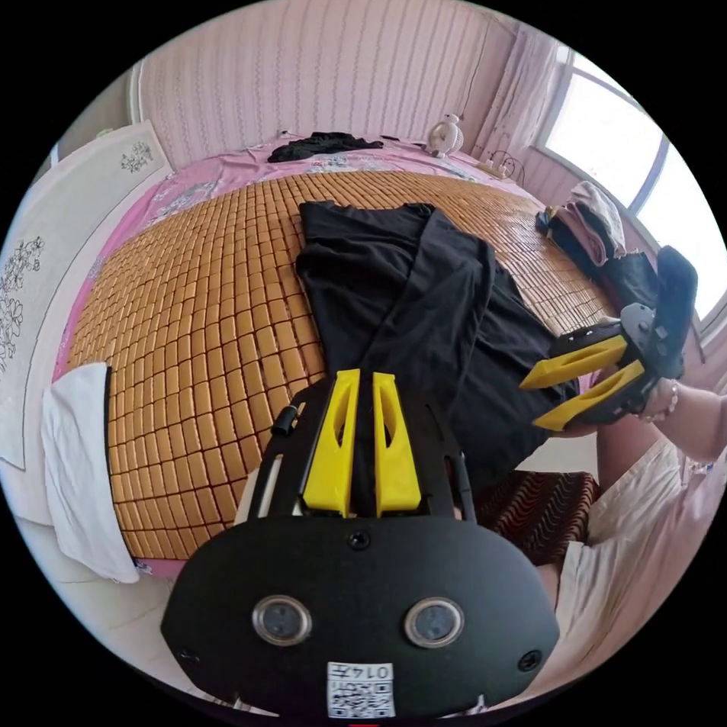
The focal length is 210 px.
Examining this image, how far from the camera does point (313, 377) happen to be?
0.761 ft

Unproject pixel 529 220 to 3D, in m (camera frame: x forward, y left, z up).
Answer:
(0.581, -0.647, 0.569)

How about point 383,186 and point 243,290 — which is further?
point 383,186

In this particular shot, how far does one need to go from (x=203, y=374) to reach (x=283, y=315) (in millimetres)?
126

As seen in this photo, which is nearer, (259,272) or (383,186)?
(259,272)

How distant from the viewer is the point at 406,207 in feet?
1.426

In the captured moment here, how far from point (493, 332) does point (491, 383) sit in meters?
0.082

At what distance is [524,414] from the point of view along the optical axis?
0.227 meters

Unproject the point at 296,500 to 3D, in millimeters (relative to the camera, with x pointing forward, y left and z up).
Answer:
(57, 21, -43)

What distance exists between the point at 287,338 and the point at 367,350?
0.096 m

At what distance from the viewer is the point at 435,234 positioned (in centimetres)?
36.1

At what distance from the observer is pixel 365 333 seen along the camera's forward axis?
25.3cm

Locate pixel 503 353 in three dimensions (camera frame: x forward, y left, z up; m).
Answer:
(0.258, -0.192, 0.015)

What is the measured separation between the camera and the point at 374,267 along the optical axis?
27.2 centimetres

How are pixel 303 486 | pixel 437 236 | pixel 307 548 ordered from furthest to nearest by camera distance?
1. pixel 437 236
2. pixel 303 486
3. pixel 307 548

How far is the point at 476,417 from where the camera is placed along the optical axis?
0.222m

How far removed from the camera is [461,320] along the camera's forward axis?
10.74 inches

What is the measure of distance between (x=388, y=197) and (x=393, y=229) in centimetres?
19.4

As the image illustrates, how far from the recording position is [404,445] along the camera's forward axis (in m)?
0.077

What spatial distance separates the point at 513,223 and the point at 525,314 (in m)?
0.516

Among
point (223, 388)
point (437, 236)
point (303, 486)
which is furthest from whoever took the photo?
point (437, 236)

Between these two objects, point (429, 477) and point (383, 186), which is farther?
point (383, 186)

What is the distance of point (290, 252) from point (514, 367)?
1.272 ft
